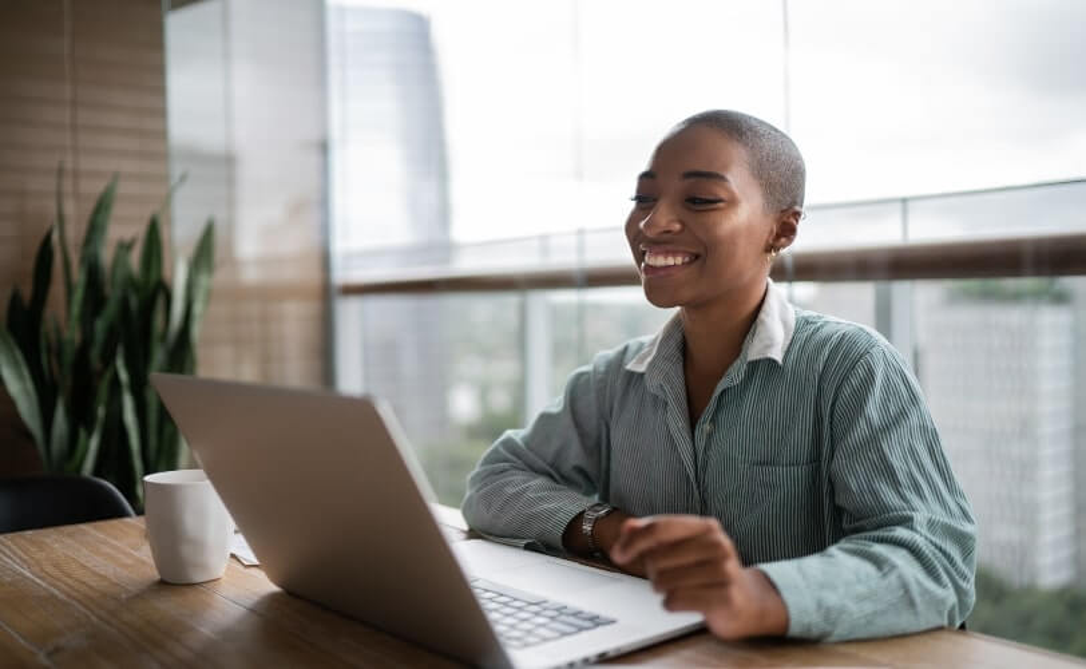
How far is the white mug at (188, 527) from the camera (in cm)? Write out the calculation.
Edge pixels: (188, 469), (188, 585)
Actual size ≈ 14.1 cm
Size in pixels = 585 − 469 = 116 px
Focal length ≈ 1010 px
Distance = focal length × actual size ÷ size in pixels = 1010 × 14.1 ÷ 116 = 122.8 cm
